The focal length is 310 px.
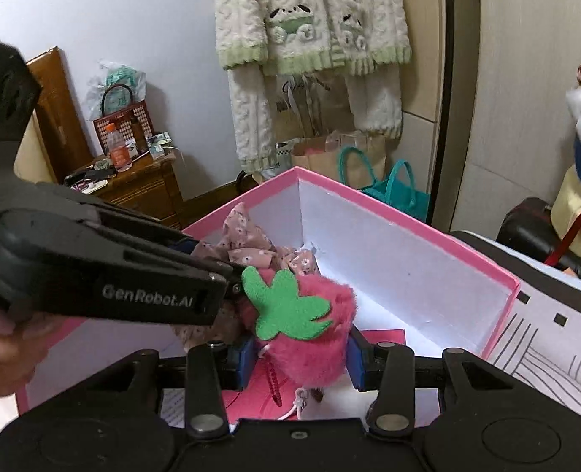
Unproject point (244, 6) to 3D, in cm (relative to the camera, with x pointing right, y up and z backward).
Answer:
(-11.3, 55.8, -60.6)

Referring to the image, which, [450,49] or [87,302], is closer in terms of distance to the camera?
[87,302]

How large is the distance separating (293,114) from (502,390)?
142.8 centimetres

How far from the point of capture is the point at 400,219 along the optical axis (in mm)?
214

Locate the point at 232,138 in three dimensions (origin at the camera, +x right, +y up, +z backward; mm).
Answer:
(-284, 480, -1469)

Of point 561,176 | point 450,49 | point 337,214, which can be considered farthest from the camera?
point 561,176

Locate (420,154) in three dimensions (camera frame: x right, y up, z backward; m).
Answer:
(0.473, 0.307, -1.056)

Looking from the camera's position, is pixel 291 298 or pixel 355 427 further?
pixel 291 298

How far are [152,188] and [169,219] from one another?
0.470 feet

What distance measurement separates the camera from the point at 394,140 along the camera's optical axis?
1.116 m

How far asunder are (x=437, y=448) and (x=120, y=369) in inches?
3.24

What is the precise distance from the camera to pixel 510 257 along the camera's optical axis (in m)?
0.328

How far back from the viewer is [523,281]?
0.960ft

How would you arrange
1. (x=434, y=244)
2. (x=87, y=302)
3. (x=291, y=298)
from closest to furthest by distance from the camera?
(x=87, y=302) < (x=291, y=298) < (x=434, y=244)

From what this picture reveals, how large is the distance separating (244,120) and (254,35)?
26.9 centimetres

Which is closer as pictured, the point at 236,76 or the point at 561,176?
the point at 561,176

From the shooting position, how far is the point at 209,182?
1536 mm

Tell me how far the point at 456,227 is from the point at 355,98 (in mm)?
556

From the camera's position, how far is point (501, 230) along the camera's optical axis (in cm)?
60.8

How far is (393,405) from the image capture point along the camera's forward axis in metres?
0.059

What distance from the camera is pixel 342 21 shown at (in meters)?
0.722

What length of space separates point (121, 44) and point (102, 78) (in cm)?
17.8

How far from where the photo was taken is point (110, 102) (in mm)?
995
